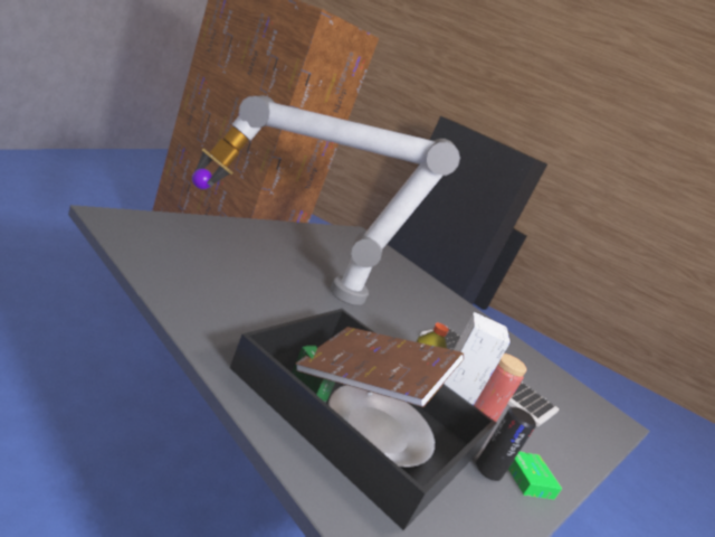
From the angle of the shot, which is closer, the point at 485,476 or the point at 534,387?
the point at 485,476

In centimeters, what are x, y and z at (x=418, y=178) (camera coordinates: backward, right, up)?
(-125.8, 14.8, 21.9)

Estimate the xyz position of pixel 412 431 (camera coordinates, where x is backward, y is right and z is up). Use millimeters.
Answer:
(-950, 102, -299)

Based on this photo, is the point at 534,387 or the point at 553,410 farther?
the point at 534,387

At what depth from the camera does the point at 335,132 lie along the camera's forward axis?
127.5cm

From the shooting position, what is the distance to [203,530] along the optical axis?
1.342m

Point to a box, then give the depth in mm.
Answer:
[534, 477], 940 mm

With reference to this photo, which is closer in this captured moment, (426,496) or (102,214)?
(426,496)

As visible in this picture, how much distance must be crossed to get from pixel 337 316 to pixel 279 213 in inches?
37.14

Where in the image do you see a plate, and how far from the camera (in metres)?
[385,424], 0.945 metres

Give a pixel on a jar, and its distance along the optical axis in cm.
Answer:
[501, 386], 104.3 cm

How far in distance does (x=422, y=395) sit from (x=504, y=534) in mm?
268

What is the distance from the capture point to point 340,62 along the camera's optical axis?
1.801 metres

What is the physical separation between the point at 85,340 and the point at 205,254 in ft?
2.698

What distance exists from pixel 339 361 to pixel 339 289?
470mm

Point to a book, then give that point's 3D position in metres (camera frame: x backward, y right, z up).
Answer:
(383, 365), at (-0.880, 0.045, -0.165)

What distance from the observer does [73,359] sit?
1706mm

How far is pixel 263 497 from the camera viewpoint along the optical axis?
1.510 meters

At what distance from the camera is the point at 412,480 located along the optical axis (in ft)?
2.412

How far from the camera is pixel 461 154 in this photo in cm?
286.9

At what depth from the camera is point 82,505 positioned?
1.277m
